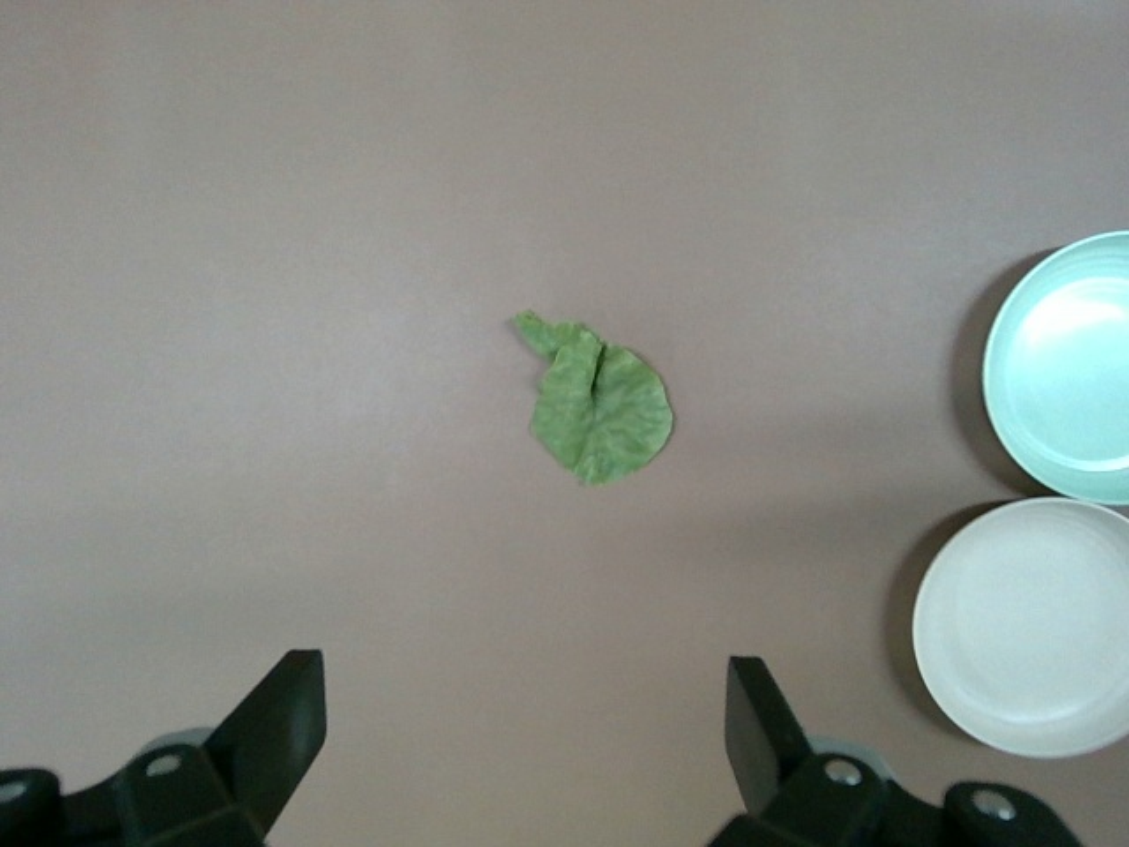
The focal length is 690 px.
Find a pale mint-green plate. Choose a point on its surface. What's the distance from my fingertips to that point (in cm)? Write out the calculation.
Where the fingertips would meet: at (527, 689), depth ≈ 16.4 cm
Pale mint-green plate: at (1055, 357), depth ≈ 51.3 cm
Ahead = object depth − fingertip depth = 51.3 − 16.4 = 34.9 cm
Right of the fingertips ≈ 37.8 cm
Down from the fingertips ≈ -11.8 cm
Distance = √(ahead² + right² + down²) = √(34.9² + 37.8² + (-11.8)²) = 52.8 cm
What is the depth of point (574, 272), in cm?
52.7
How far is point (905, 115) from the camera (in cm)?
51.1
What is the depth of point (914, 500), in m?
0.53
